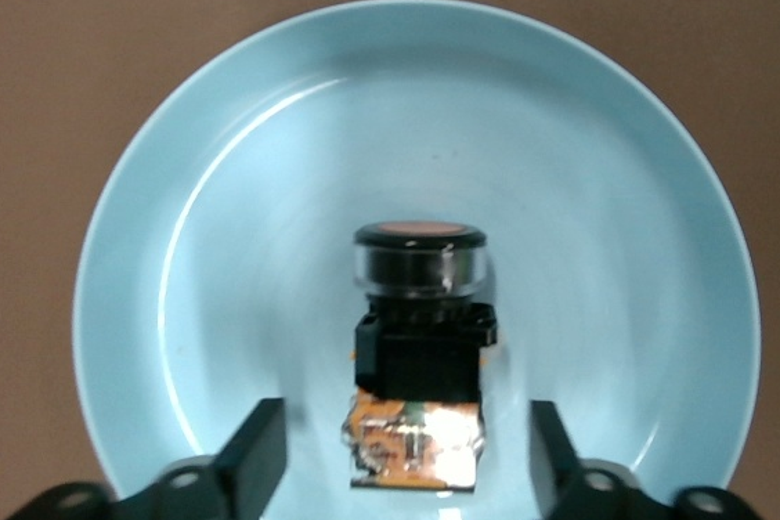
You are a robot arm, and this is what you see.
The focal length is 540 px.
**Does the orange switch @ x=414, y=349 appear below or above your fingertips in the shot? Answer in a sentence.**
In the shot, the orange switch @ x=414, y=349 is above the fingertips.

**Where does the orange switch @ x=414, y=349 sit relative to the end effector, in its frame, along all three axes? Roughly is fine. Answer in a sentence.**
For the tool tip to get to the orange switch @ x=414, y=349, move it 0 centimetres right, 4 centimetres up and 3 centimetres back.

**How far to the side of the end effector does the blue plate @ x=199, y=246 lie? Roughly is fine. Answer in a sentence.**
The arm's lateral step to align the jaws with the blue plate @ x=199, y=246 is 6 centimetres left.

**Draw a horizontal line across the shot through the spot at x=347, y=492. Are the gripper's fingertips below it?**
No.

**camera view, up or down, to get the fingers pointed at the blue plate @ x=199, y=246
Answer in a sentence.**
As shown by the wrist cam, the gripper reaches the blue plate @ x=199, y=246 in aim by moving up.

